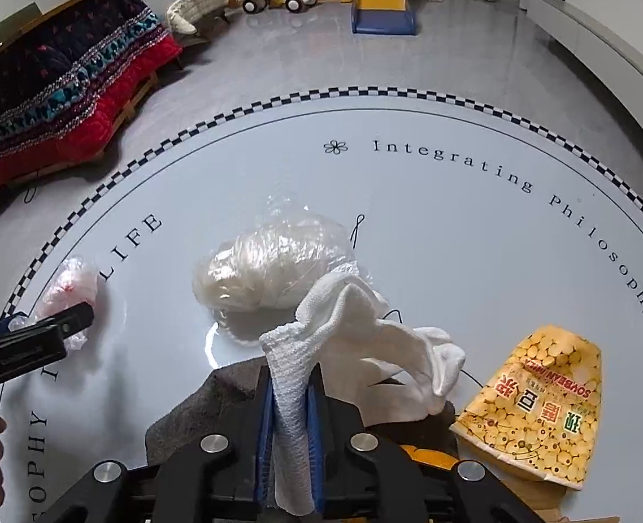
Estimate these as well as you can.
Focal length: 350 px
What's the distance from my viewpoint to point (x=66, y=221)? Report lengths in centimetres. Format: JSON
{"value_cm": 32.3}
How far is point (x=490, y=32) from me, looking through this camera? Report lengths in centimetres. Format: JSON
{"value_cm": 169.1}
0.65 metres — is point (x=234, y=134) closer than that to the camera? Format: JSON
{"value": true}
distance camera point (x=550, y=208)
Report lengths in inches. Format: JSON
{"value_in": 10.5}
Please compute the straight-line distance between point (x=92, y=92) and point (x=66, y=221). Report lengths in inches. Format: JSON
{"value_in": 40.3}
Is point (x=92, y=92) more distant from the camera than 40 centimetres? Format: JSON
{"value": true}
